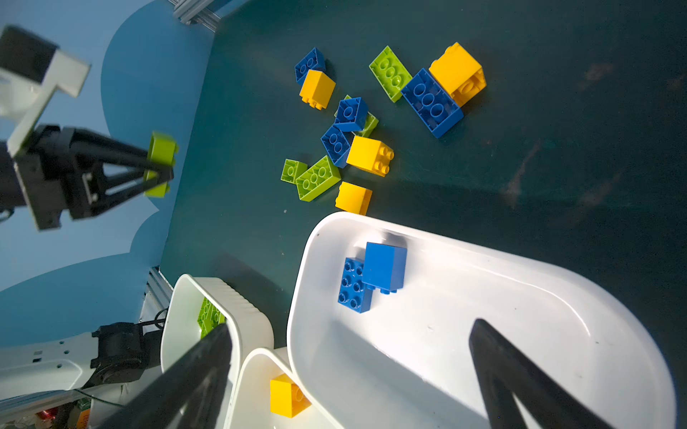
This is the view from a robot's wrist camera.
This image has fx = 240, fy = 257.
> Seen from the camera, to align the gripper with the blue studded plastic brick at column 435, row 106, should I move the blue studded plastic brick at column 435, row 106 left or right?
Left.
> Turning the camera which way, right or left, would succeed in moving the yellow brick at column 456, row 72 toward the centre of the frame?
Right.
